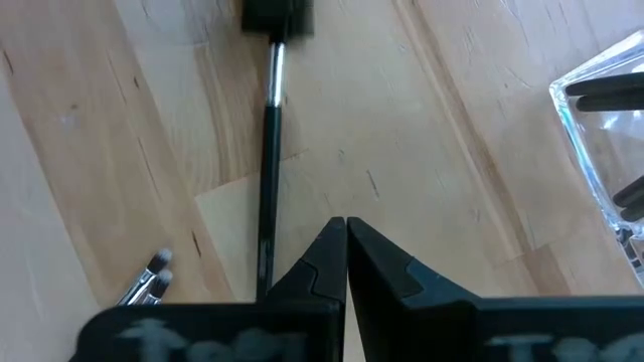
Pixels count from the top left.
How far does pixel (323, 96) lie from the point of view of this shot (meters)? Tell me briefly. Roughly 0.114 meters.
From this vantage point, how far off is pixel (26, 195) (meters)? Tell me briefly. I'd estimate 0.108 meters.
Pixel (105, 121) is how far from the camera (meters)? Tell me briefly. Roughly 0.110 meters.
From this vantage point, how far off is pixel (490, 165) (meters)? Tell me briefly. 0.116 meters.
